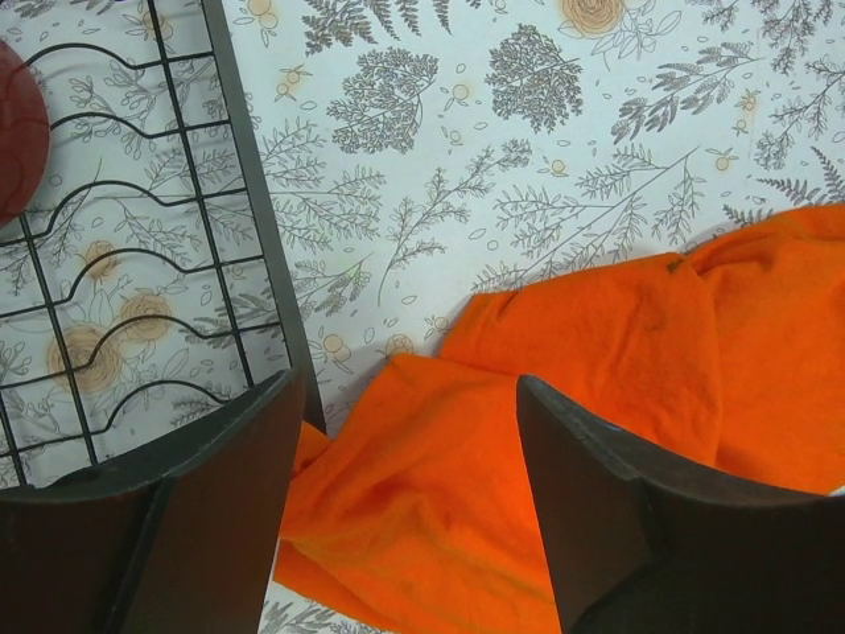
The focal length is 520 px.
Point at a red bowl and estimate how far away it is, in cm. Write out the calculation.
Pixel: (24, 124)
Opposite edges: (25, 64), (25, 209)
Apparent size = 209 - 64 = 145 px
Real size ≈ 7.1 cm
Depth = focal length * real size / apparent size = 520 * 7.1 / 145 = 25.5 cm
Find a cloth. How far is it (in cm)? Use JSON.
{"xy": [708, 350], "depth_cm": 28.1}
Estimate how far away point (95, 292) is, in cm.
28.2
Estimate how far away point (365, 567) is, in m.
0.273
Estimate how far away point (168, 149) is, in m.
0.283
